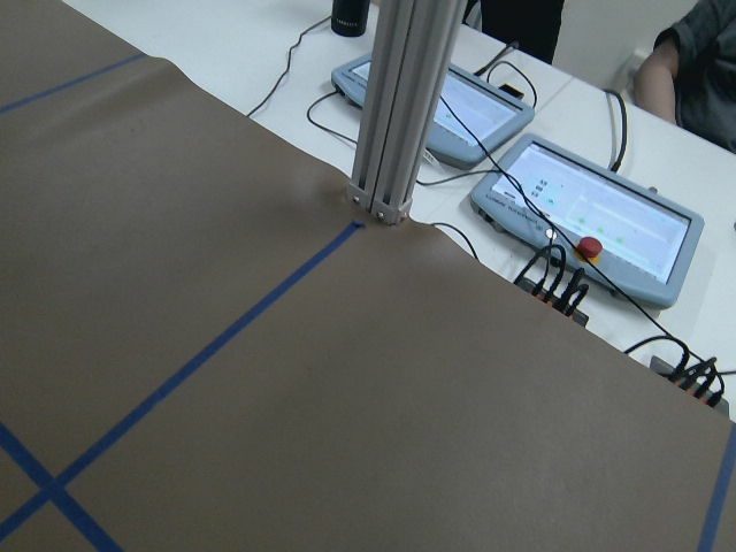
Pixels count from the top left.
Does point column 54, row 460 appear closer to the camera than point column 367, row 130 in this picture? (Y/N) Y.
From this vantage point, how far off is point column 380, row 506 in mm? About 387 mm.
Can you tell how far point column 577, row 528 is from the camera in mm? About 398 mm.
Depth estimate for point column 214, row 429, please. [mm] About 404 mm.
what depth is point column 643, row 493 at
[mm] About 424 mm.
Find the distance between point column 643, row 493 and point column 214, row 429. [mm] About 342 mm.
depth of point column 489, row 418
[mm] About 446 mm.
